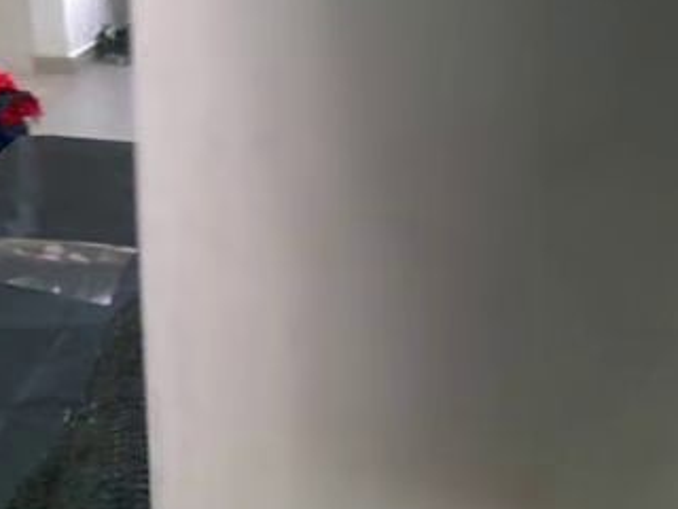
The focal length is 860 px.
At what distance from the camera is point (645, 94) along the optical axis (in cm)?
5.6

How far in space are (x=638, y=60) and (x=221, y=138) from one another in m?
0.03

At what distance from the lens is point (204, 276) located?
63mm

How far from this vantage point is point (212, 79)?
0.201 feet

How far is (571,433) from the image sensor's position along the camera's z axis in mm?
61

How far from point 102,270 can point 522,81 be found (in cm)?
47.2

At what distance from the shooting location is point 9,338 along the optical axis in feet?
1.42

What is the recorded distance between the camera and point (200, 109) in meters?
0.06

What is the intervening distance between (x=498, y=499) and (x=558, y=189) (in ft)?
0.07

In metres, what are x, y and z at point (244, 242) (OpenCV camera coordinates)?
(-0.007, -0.001, 0.061)

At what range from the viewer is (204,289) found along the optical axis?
0.207 feet

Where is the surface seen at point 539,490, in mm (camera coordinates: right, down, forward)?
(14, 17, 62)

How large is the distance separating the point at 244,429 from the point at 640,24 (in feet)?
0.13

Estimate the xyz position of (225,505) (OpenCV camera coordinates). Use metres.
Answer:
(-0.009, 0.019, 0.065)

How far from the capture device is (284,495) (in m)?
0.06

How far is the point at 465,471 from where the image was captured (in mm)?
61

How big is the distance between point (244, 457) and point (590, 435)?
25 mm

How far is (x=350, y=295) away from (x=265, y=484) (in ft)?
0.05
